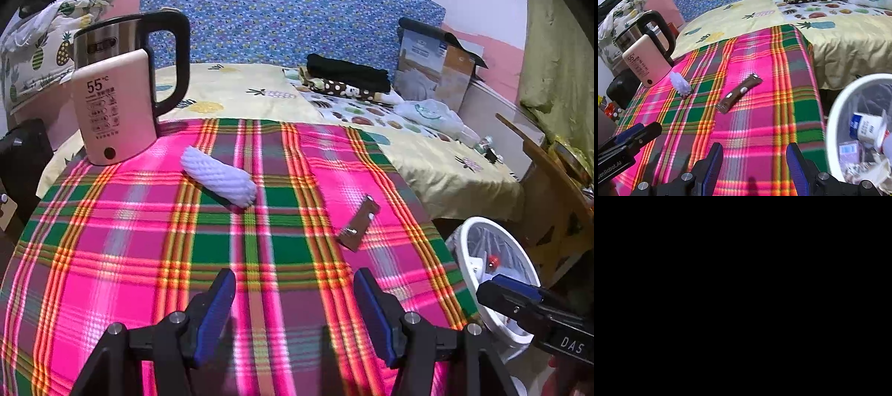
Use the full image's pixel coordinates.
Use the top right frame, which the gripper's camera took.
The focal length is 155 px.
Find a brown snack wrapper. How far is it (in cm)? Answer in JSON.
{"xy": [740, 92], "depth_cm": 25.5}
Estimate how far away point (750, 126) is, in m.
0.216
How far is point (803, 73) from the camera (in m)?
0.251
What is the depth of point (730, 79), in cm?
29.8
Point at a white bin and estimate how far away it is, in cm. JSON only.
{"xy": [836, 118], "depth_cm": 17.3}
